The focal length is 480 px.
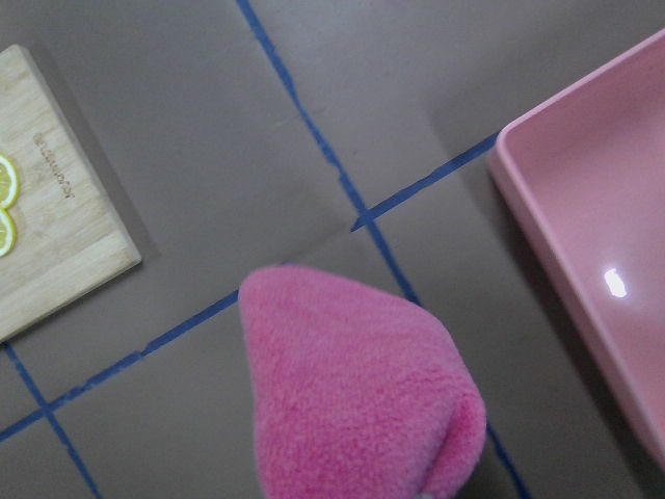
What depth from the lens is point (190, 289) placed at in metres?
0.492

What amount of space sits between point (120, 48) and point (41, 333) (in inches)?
12.17

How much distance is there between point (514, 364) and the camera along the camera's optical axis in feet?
1.479

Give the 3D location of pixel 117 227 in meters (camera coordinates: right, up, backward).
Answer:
(-0.220, 0.021, -0.489)

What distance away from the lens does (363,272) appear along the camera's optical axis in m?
0.471

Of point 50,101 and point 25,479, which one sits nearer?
point 50,101

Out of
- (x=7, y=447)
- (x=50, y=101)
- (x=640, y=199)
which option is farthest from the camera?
(x=7, y=447)

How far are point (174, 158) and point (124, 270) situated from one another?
0.417ft

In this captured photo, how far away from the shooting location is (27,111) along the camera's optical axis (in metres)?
0.482

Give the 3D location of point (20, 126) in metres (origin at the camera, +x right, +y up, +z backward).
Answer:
(-0.316, 0.123, -0.483)

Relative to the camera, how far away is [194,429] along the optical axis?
503 mm

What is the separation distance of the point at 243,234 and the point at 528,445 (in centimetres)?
34.2

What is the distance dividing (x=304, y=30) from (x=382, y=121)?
116 millimetres

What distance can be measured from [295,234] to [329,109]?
12.6 cm

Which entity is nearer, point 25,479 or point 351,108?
point 351,108

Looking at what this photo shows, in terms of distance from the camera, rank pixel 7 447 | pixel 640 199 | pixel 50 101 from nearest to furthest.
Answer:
1. pixel 640 199
2. pixel 50 101
3. pixel 7 447

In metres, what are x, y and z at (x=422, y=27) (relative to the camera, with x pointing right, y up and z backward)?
(0.084, 0.208, -0.454)

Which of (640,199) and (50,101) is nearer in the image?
(640,199)

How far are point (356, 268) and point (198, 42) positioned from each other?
0.273 m

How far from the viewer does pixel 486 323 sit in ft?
1.488

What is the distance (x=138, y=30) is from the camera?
479 mm

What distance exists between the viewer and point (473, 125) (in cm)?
45.2

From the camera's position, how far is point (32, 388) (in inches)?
20.36
